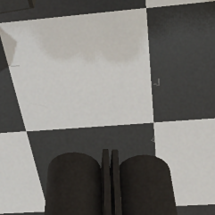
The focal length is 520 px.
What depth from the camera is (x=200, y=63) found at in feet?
0.56

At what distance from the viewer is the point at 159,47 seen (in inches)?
6.51

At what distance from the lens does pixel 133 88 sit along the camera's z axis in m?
0.18

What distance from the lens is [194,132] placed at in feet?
0.62
